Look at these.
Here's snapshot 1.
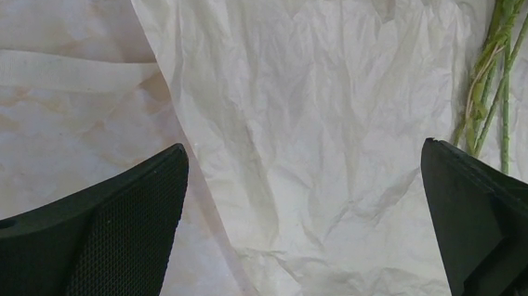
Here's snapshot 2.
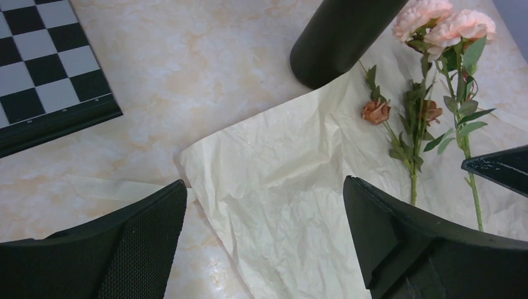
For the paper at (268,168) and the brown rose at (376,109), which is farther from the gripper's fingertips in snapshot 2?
The brown rose

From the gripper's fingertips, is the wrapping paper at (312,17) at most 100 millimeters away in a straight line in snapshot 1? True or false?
False

